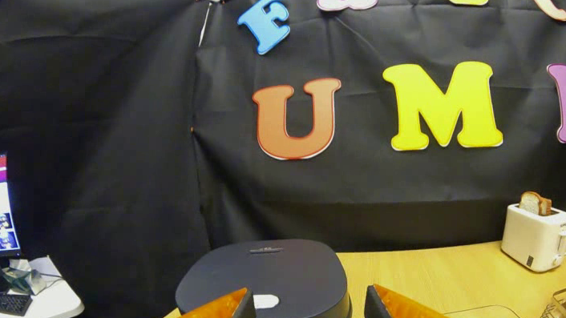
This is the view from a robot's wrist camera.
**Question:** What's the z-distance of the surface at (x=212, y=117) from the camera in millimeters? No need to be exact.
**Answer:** 915mm

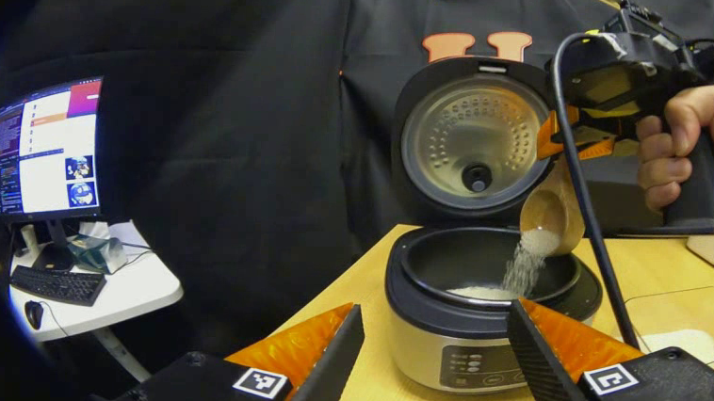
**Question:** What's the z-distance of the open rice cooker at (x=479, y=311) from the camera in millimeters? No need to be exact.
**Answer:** 195mm

